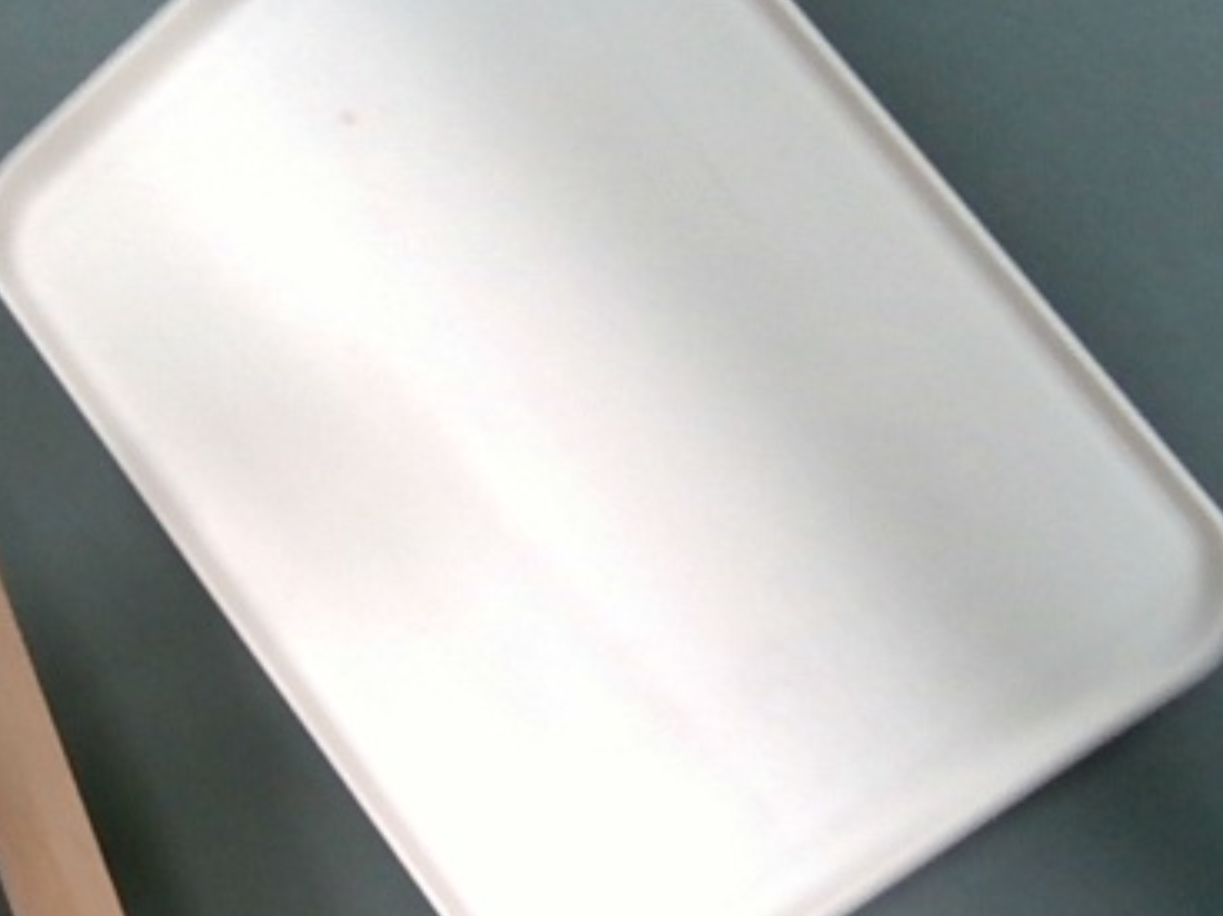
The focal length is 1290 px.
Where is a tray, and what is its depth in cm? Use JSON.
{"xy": [681, 521], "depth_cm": 43.3}
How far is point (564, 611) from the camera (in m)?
0.44
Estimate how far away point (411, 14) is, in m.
0.45
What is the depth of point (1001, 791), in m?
0.41
